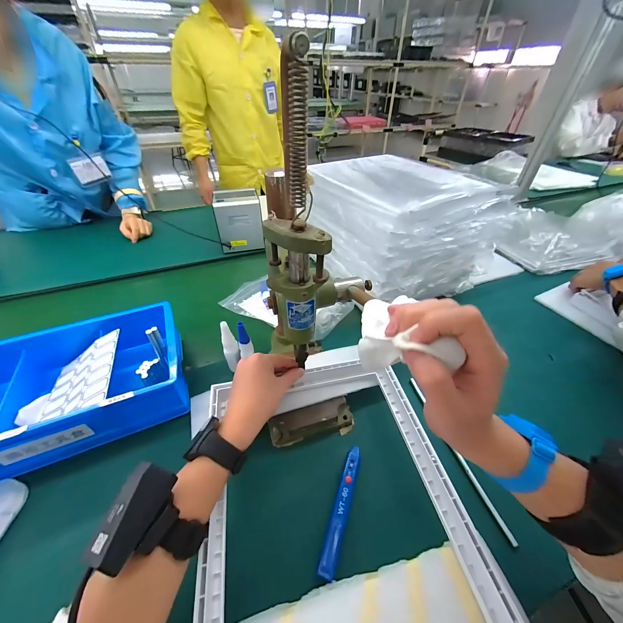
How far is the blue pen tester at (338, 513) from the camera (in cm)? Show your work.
Edge pixels: (355, 446), (324, 581)
Real span ~ 17.3 cm
Apparent span = sqrt((355 - 324)**2 + (581 - 446)**2) = 139 px
Focal length ~ 270 px
Distance = focal length * real span / apparent span = 270 * 17.3 / 139 = 33.6 cm
